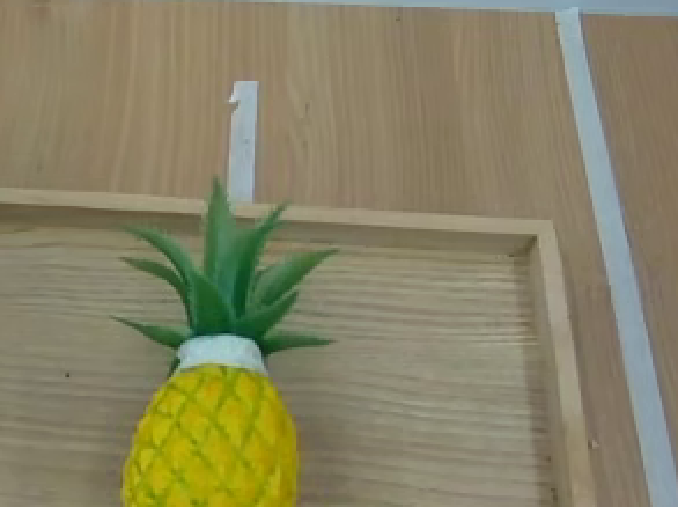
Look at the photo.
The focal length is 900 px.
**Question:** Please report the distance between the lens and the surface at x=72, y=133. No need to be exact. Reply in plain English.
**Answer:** It's about 42 cm away.

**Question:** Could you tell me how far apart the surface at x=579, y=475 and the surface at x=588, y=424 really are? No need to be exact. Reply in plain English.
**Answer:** I'd say 4 cm.

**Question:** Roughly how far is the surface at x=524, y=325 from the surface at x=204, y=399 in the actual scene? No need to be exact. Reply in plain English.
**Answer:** Approximately 15 cm.

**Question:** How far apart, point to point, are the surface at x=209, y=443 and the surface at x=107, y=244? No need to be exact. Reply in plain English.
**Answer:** It's about 13 cm.

